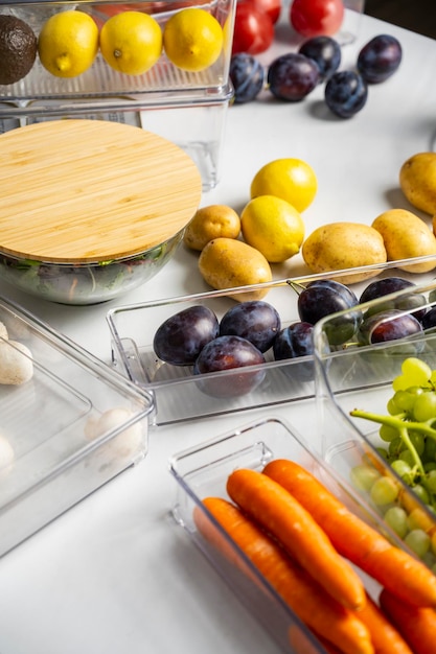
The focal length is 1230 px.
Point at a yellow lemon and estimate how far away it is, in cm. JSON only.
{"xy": [272, 228], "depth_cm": 115.9}
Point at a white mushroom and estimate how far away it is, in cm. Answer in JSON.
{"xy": [113, 422], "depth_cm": 96.2}
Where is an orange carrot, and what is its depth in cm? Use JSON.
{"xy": [296, 534], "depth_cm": 87.7}
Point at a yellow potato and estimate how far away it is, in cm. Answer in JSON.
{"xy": [344, 250], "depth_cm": 114.1}
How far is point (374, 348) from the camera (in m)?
1.017
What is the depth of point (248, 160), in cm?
135.7
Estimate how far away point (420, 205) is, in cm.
126.0
